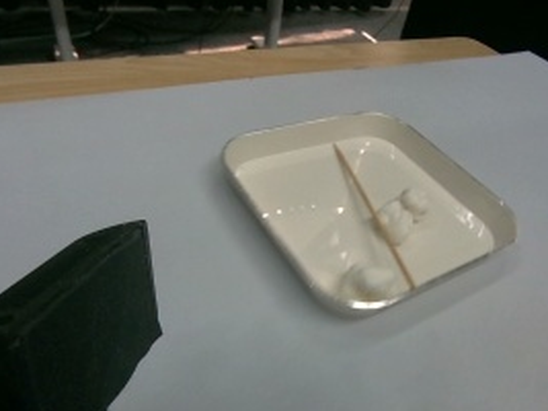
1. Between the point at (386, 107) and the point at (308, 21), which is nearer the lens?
point at (386, 107)
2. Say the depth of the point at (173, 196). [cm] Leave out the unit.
27.4
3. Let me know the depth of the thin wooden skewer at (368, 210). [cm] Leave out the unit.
28.0
